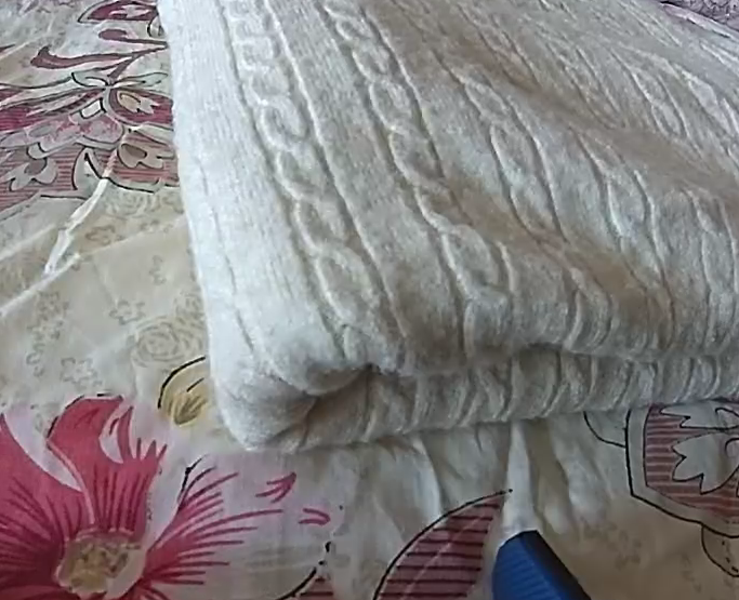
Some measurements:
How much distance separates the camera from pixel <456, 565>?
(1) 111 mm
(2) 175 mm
1

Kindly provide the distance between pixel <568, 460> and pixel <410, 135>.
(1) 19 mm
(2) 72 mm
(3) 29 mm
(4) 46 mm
2

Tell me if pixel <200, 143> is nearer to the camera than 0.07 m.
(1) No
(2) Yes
1

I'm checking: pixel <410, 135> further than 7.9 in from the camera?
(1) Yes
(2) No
2

